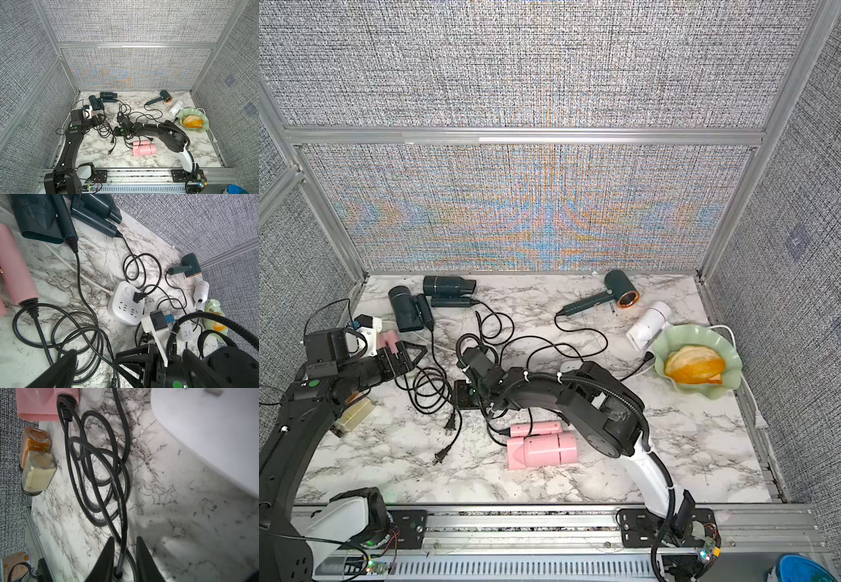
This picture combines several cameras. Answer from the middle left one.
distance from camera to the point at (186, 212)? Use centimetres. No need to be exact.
around 49 centimetres

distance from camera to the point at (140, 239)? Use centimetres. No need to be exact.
around 44 centimetres

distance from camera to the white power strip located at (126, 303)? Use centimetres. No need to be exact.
around 28 centimetres

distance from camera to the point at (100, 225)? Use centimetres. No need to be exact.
around 30 centimetres

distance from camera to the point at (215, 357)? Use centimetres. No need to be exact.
around 13 centimetres

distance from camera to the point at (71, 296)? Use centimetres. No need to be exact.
around 23 centimetres

